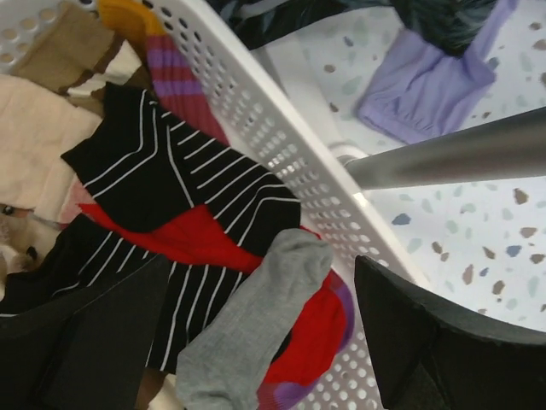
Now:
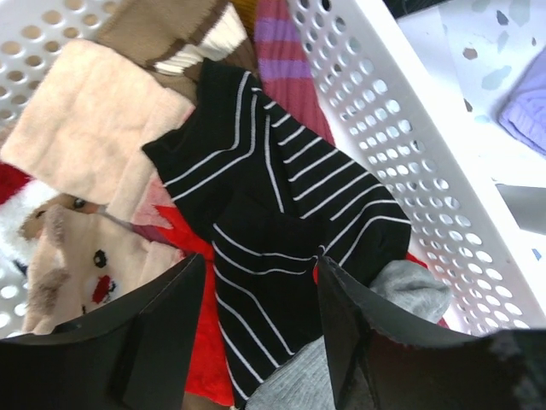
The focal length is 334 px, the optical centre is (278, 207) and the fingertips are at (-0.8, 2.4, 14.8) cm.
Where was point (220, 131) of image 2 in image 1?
[127, 137]
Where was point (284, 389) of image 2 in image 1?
[207, 349]
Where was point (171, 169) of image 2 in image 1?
[89, 171]
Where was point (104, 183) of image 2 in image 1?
[30, 189]
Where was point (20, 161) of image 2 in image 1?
out of view
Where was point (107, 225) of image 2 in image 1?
[36, 226]
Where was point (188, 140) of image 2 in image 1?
[100, 146]
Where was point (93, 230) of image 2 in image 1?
[23, 231]
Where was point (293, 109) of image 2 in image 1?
[190, 118]
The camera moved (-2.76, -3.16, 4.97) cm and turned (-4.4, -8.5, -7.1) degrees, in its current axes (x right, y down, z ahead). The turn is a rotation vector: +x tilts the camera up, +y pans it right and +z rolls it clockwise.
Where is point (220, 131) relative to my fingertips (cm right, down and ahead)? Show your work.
In image 1: (127, 137)
Lens distortion: small
Corrected for the turn = (127, 137) rotated by (4.4, 8.5, 7.1) degrees = (192, 99)
Disparity in y = 99 − 131 = -32 px
Pixels from centre = 99 − 207 = -108 px
Depth = (focal length × move down − pixels from centre × move ahead) ÷ disparity = (334 × (-3.16) − (-108) × 4.97) ÷ (-32) = (-1055.44 − (-536.76)) ÷ (-32) = -518.68 ÷ (-32) = 16.2 cm
Right of the camera = (x − centre x) × depth ÷ focal length = (220 − 278) × 16.2 ÷ 334 = -2.8 cm
Down from the camera = (y − centre y) × depth ÷ focal length = (131 − 207) × 16.2 ÷ 334 = -3.7 cm
From the fingertips = (right, down, depth) − fingertips = (-2.8, -3.7, 16.2) − (-0.8, 2.4, 14.8) = (-2.0, -6.1, 1.4) cm
Between the fingers? no
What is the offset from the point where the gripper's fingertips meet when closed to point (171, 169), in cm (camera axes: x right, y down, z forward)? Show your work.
In image 1: (89, 171)
Lens distortion: small
Corrected for the turn = (89, 171) rotated by (4.4, 8.5, 7.1) degrees = (155, 129)
Disparity in y = 129 − 169 = -40 px
Pixels from centre = 129 − 207 = -78 px
Depth = (focal length × move down − pixels from centre × move ahead) ÷ disparity = (334 × (-3.16) − (-78) × 4.97) ÷ (-40) = (-1055.44 − (-387.66)) ÷ (-40) = -667.78 ÷ (-40) = 16.7 cm
Right of the camera = (x − centre x) × depth ÷ focal length = (171 − 278) × 16.7 ÷ 334 = -5.3 cm
Down from the camera = (y − centre y) × depth ÷ focal length = (169 − 207) × 16.7 ÷ 334 = -1.9 cm
From the fingertips = (right, down, depth) − fingertips = (-5.3, -1.9, 16.7) − (-0.8, 2.4, 14.8) = (-4.5, -4.3, 1.9) cm
Between the fingers? no
